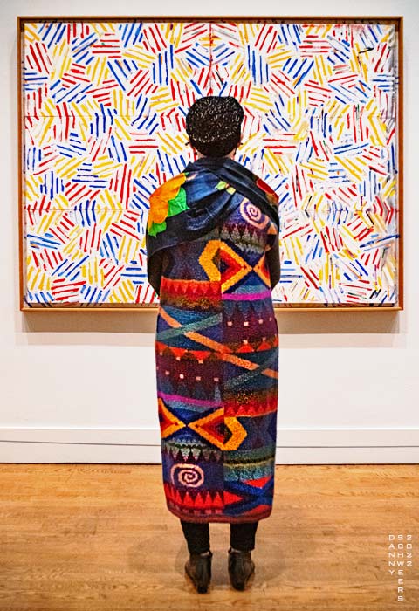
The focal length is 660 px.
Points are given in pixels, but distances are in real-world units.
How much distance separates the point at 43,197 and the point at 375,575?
2.17m

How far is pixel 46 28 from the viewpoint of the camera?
3.09m

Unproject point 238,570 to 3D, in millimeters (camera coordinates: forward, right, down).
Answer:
(1908, 84, 762)

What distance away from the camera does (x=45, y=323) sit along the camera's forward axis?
3211 mm

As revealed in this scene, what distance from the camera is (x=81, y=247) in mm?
3131

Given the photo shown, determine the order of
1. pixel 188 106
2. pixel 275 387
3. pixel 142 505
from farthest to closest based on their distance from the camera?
pixel 188 106 > pixel 142 505 > pixel 275 387

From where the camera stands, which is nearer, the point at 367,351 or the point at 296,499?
the point at 296,499

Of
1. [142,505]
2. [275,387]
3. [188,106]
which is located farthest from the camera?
[188,106]

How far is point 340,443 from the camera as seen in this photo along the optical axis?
3184mm

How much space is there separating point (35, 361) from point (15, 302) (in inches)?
12.0

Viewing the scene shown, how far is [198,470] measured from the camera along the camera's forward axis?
1.85 metres

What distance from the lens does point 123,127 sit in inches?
122

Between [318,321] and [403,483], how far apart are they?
2.71ft

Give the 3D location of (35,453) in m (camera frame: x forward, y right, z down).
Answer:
(3.19, -0.84, 0.71)

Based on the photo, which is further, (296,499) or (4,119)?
(4,119)

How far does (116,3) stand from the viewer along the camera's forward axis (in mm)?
3135

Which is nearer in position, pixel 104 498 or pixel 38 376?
pixel 104 498

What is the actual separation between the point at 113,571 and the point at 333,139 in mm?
2114

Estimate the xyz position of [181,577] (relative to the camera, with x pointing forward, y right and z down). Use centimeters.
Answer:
(200, -9, 82)

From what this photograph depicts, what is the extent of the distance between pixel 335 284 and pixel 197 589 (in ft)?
5.43

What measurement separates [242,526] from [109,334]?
1498 mm

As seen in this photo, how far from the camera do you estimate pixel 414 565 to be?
204 cm

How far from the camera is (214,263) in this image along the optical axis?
1819mm
